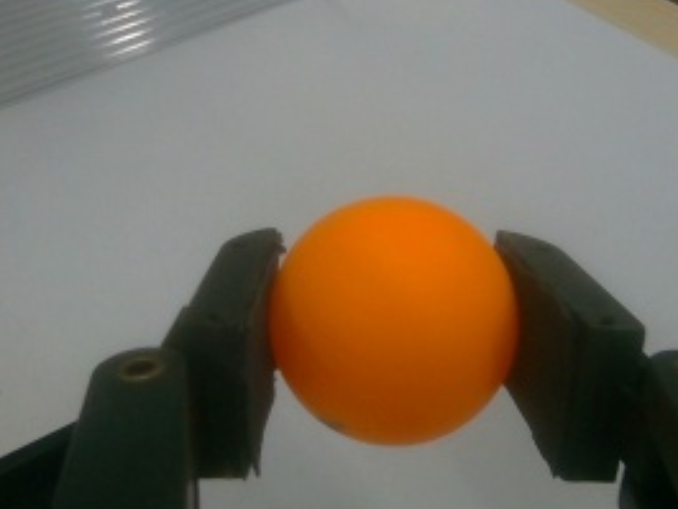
Compute the depth of the orange ball at x=390, y=318 in camera coordinates. Use m. 0.072 m
Of pixel x=200, y=54 and pixel x=648, y=400, which one is farther from the camera? pixel x=200, y=54
Report the point-to-point distance between the orange ball at x=390, y=318 and pixel x=648, y=400. Use m. 0.032 m
Which is closer to the camera if you compare pixel x=541, y=175 and pixel x=83, y=390? pixel x=83, y=390
Distance between pixel x=530, y=221 and pixel x=587, y=19 please
Use m. 0.169 m
How far back from pixel x=382, y=226 is pixel x=587, y=19 along the optical axis (m)? 0.246 m
I want to know how far pixel x=530, y=221 is from the camera. Use m. 0.233 m
Any idea how far pixel x=382, y=226 is from pixel x=200, y=54 (m)? 0.248 m
